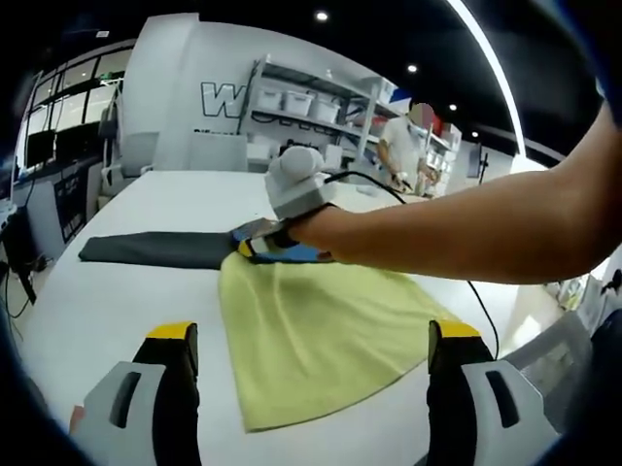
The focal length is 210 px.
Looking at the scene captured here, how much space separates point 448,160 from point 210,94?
4980 mm

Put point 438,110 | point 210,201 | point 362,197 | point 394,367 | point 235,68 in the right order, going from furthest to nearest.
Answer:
1. point 438,110
2. point 235,68
3. point 362,197
4. point 210,201
5. point 394,367

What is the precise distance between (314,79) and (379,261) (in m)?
2.569

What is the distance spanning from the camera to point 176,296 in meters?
0.221

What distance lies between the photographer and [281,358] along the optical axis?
187 millimetres

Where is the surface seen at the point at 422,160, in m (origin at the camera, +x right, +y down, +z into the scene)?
(0.920, -0.623, 1.539)

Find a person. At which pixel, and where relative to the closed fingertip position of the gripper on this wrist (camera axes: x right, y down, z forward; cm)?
[400, 146], offset (70.2, -76.2, 136.6)

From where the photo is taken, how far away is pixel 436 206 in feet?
0.496

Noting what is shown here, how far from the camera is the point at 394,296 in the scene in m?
0.325

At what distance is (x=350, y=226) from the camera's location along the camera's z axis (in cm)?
19.8

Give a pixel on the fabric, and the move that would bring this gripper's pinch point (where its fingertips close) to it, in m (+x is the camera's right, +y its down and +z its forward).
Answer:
(292,254), offset (-0.041, -0.010, 0.251)

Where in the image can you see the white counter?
(88,291)

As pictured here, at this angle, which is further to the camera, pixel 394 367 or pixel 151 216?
pixel 151 216

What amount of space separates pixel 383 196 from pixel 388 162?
0.443 metres

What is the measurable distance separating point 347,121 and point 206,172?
2.504 m

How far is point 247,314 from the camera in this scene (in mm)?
232

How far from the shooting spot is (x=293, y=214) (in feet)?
0.758

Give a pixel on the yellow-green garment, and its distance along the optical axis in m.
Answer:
(320, 336), 0.227 m

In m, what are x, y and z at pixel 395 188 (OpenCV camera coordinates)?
(0.630, -0.349, 1.533)

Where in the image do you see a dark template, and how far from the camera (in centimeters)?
(155, 249), 27.9 centimeters

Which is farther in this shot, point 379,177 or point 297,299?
point 379,177

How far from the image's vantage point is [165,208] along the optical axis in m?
0.441
